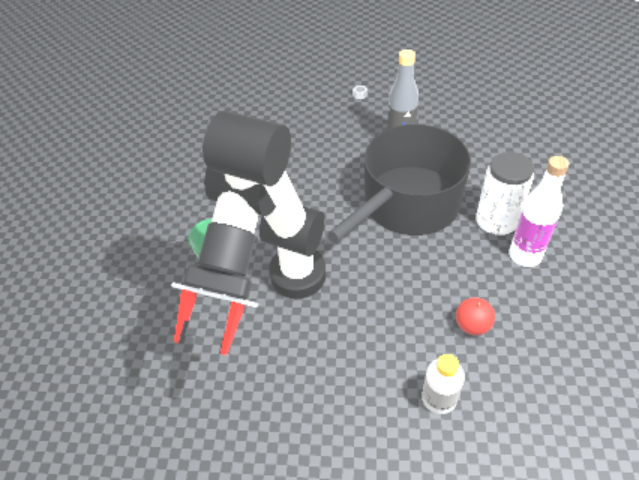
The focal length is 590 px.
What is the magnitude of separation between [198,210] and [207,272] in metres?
0.456

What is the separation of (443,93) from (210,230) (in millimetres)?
856

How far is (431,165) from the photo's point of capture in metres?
1.259

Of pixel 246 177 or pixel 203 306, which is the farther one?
pixel 203 306

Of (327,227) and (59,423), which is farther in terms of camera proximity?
(327,227)

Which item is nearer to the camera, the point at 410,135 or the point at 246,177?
the point at 246,177

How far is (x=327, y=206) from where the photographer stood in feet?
3.998

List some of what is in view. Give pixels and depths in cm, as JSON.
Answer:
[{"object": "jar", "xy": [504, 192], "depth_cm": 105.9}, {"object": "bottle", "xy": [404, 93], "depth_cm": 119.5}, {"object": "pot", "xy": [411, 171], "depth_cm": 126.7}]

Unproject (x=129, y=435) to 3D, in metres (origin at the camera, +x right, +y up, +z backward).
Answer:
(-0.300, -0.309, -0.918)

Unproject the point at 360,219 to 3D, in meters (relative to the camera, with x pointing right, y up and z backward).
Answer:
(0.071, 0.035, -1.022)

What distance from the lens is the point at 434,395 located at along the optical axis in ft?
2.903

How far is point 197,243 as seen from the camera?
109.6 cm

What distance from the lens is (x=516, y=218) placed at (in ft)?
3.662

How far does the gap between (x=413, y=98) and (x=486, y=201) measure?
0.876ft

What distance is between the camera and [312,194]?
4.078ft

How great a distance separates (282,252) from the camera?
1012 millimetres

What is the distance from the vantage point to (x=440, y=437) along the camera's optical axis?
899 mm

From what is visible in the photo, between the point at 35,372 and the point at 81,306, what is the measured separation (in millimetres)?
142
